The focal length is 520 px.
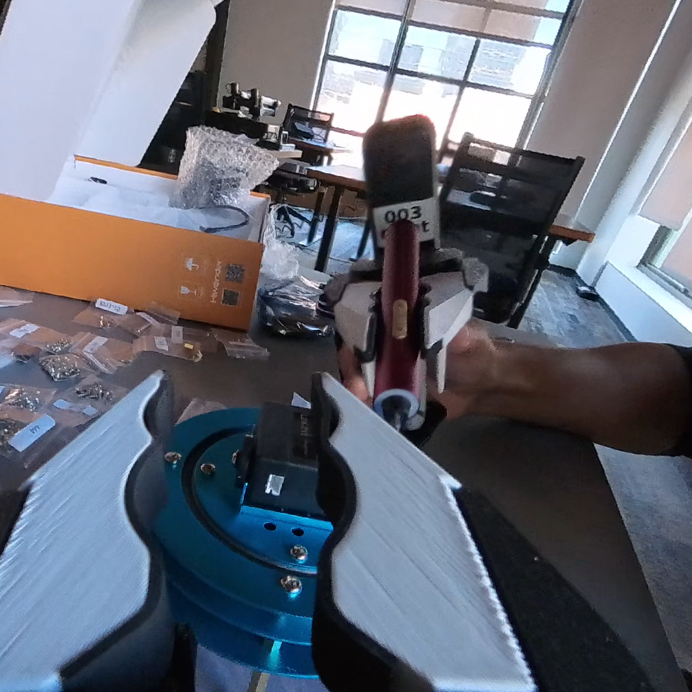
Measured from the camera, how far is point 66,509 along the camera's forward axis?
0.253 ft

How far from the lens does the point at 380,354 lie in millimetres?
258

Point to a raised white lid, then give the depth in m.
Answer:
[63,27], 0.409 m

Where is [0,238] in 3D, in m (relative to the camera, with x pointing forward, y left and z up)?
(0.453, 0.323, 0.099)

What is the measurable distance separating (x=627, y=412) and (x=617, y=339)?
4.07 m

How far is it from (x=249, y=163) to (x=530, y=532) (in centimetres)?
59.1

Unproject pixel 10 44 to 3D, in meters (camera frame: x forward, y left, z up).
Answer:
(0.410, 0.268, 0.234)

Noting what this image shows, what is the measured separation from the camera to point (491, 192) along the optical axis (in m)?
2.30

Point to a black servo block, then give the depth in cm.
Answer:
(284, 452), 17.1 cm

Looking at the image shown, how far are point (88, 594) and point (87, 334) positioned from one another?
0.41m

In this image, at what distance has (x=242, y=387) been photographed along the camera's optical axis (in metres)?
0.41

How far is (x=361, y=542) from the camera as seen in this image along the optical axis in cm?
8.0

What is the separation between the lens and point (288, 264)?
0.72m

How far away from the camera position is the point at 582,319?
4556 mm

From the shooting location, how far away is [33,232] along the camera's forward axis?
0.46 meters
